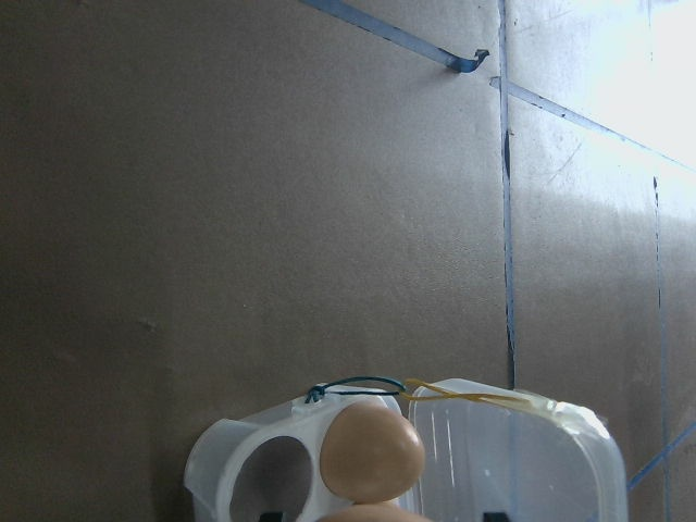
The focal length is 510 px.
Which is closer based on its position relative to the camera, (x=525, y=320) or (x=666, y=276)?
(x=525, y=320)

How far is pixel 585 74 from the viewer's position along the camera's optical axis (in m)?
0.535

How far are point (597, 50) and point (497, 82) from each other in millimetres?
240

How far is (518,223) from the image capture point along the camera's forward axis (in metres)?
0.421

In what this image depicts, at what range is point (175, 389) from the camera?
21.2 cm

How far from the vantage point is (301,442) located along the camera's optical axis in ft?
0.733

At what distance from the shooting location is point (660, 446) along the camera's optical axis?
2.201 ft

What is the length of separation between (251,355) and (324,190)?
96 mm

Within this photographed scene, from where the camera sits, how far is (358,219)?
291 mm

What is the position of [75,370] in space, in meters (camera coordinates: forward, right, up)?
(0.186, -0.101, -0.039)

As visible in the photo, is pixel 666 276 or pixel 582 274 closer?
pixel 582 274

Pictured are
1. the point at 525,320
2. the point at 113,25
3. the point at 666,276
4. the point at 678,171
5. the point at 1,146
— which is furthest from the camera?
the point at 678,171

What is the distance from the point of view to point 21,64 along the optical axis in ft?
0.584

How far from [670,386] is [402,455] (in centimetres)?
65.1

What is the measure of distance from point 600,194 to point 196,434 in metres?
0.501

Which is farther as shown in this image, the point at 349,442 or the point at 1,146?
the point at 349,442

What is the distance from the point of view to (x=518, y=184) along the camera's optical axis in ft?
1.389

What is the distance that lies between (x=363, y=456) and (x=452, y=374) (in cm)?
14.1

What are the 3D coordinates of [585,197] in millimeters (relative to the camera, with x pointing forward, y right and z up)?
(524, 246, 69)

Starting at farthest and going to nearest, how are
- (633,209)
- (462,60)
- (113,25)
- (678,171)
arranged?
1. (678,171)
2. (633,209)
3. (462,60)
4. (113,25)

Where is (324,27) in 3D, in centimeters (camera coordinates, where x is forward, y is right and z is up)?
(27.8, -1.3, 13.0)

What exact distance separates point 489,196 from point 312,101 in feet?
0.592

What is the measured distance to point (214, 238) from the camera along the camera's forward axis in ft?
0.746
